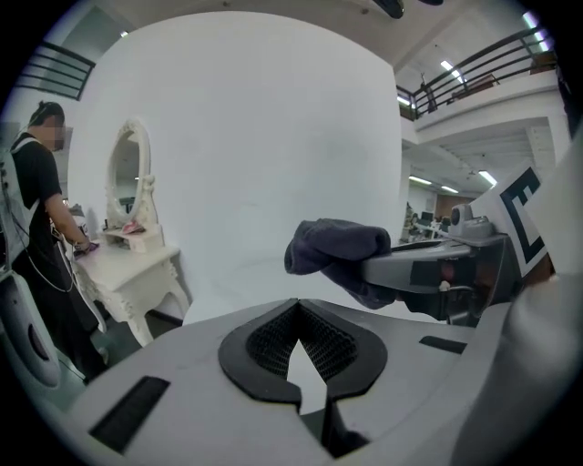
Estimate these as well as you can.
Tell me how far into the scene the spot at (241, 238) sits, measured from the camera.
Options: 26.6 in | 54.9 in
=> 26.6 in
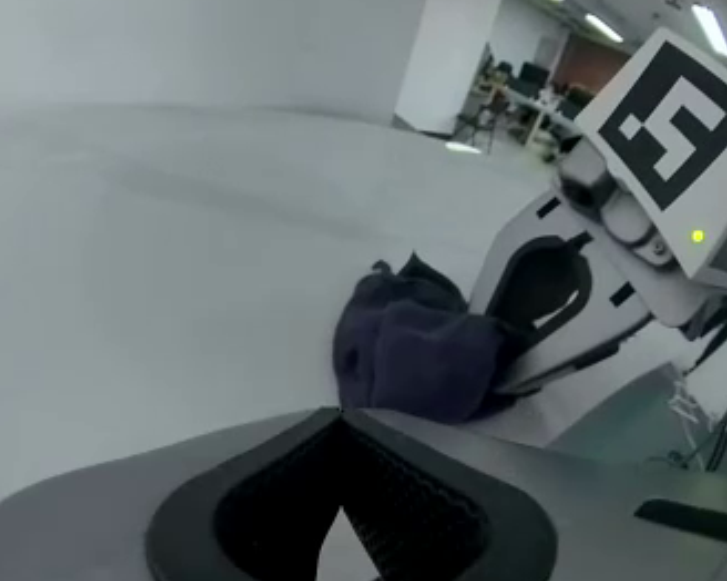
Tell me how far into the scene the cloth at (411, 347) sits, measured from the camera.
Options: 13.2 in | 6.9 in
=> 6.9 in
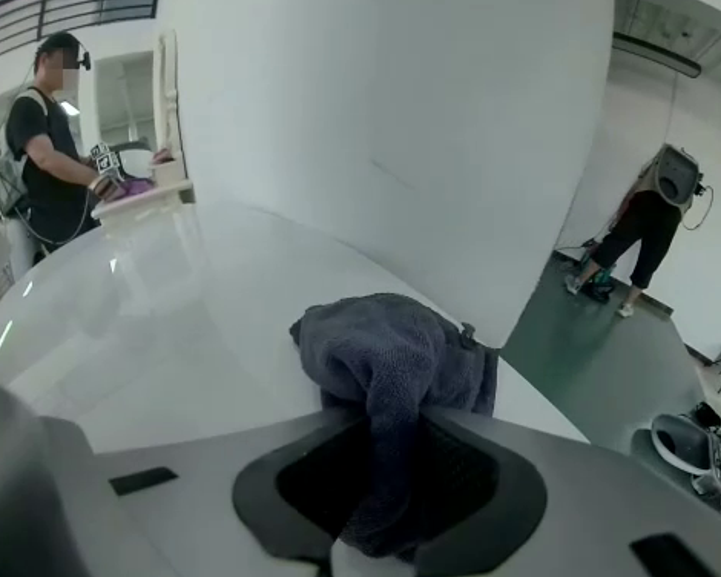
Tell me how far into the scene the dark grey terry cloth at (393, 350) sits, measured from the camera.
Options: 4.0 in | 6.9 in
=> 4.0 in
